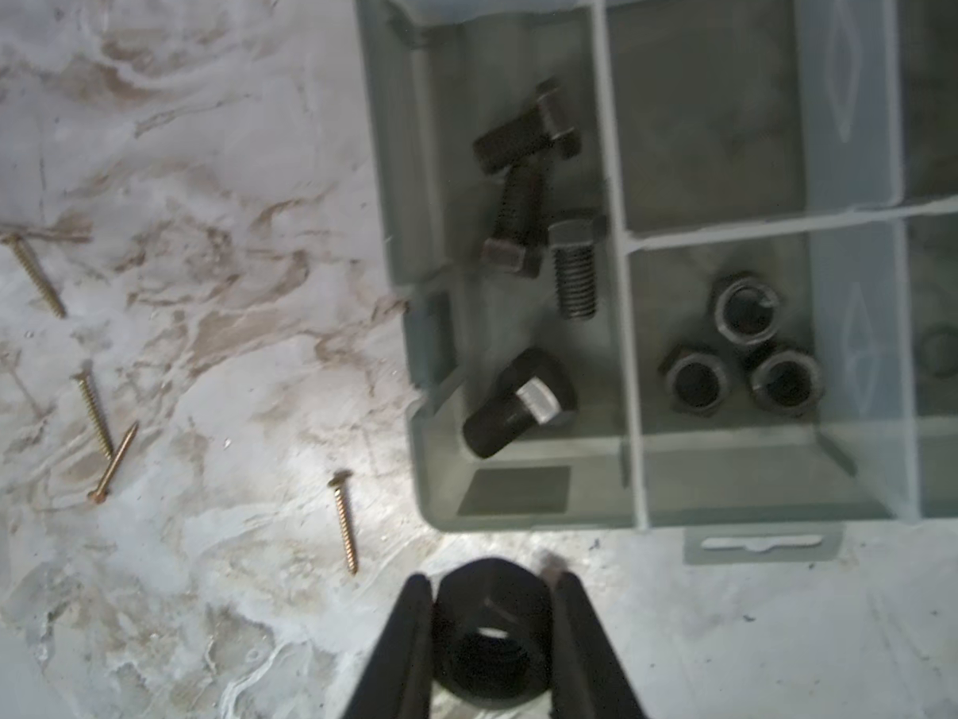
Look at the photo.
Looking at the picture, what's the actual width of the silver nut @ column 697, row 382, in inches? 0.9
Figure out whether the silver nut @ column 697, row 382 or the black nut @ column 490, row 627 is nearer the camera. black nut
